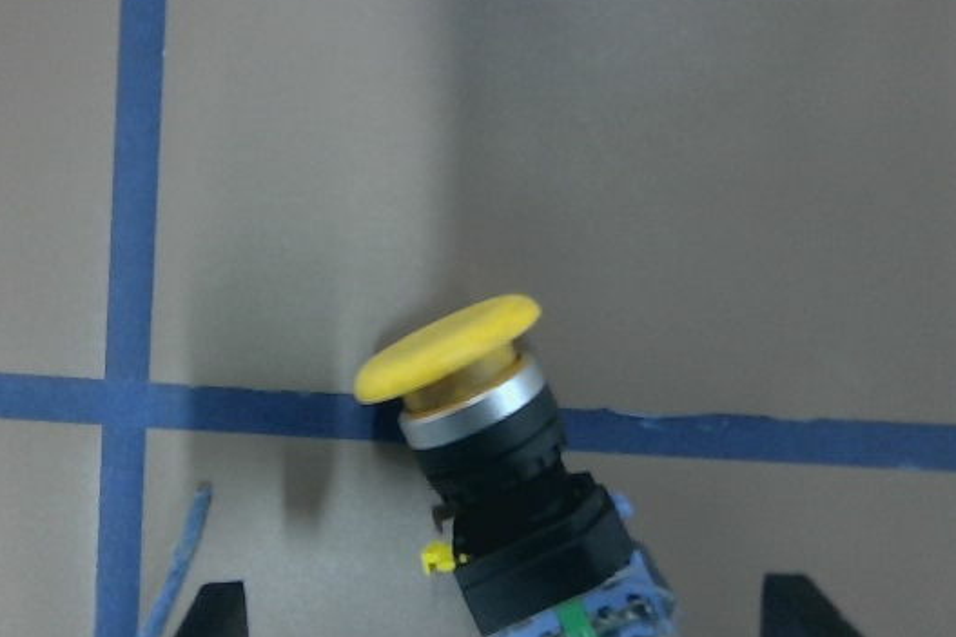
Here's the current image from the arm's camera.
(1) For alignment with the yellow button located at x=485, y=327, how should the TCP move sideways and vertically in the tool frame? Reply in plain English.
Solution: The horizontal and vertical correction to target the yellow button located at x=485, y=327 is 0.2 cm to the left and 5.2 cm up.
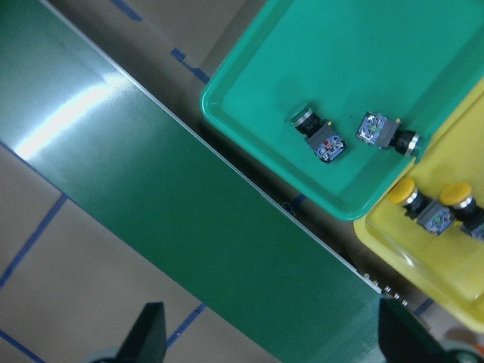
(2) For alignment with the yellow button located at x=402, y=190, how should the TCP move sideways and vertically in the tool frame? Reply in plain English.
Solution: The horizontal and vertical correction to target the yellow button located at x=402, y=190 is 18.5 cm to the right and 1.5 cm up.
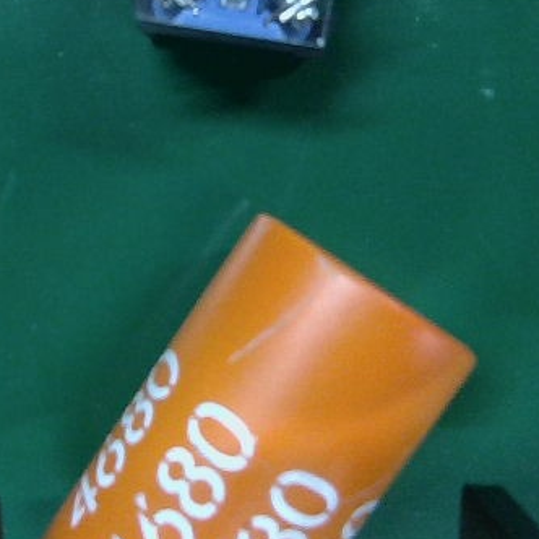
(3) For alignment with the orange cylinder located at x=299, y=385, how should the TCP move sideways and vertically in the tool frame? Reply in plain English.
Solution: The horizontal and vertical correction to target the orange cylinder located at x=299, y=385 is 0.8 cm to the right and 4.0 cm up.
